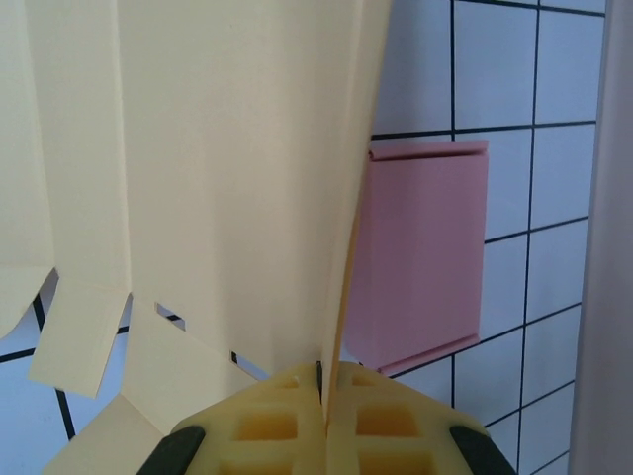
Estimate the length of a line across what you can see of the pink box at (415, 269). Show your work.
Physical size ≈ 15.8 cm
Opposite edges: (410, 367), (422, 144)
Size in pixels = √((422 − 410)² + (367 − 144)²) = 223 px
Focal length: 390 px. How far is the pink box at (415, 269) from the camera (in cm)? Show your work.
Distance = focal length × physical size / size in pixels = 390 × 15.8 / 223 = 27.6 cm
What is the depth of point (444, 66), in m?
0.303
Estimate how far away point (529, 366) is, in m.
0.421
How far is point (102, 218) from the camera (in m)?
0.170
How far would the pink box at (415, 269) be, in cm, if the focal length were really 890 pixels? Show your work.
Distance = focal length × physical size / size in pixels = 890 × 15.8 / 223 = 63.1 cm
